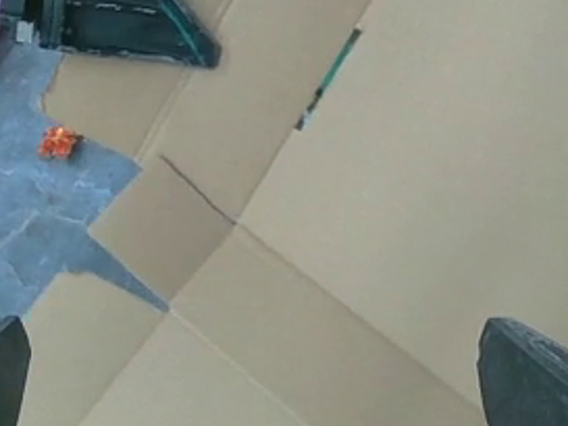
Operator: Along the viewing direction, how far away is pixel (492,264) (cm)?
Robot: about 38.1 cm
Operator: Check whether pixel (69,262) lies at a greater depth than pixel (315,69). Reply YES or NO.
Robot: YES
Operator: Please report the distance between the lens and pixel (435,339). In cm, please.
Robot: about 40.2 cm
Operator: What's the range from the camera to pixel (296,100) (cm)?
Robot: about 42.0 cm
